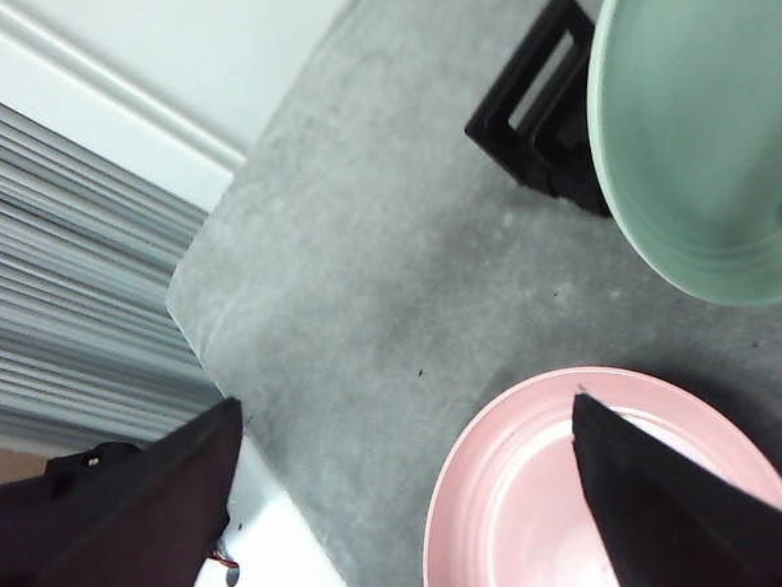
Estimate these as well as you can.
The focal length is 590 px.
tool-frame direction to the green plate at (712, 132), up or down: Up.
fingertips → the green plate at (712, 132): 21.5 cm.
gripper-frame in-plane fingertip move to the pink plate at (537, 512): Right: 7.5 cm, then down: 18.2 cm.
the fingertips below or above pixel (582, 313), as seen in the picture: Below.
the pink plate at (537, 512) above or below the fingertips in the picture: Below.
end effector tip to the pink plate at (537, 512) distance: 25.9 cm.
